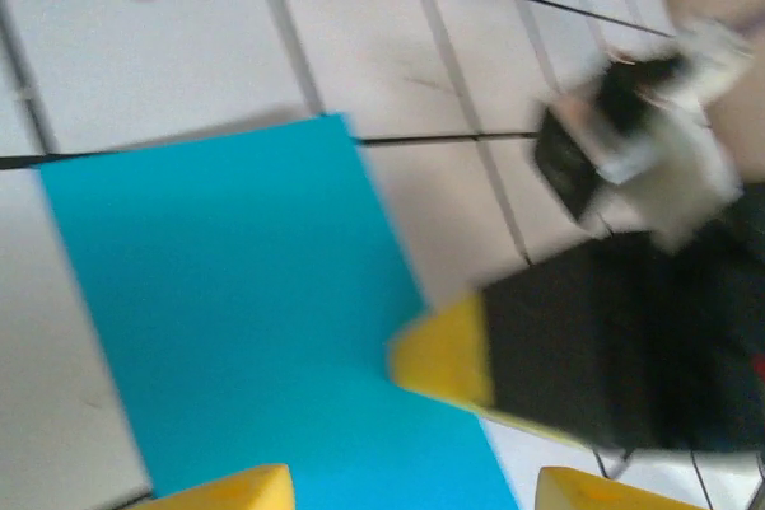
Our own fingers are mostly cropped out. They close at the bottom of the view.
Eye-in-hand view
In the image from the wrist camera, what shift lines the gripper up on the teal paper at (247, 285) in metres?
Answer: 0.057 to the left and 0.002 up
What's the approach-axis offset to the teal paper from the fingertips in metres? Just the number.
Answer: 0.091
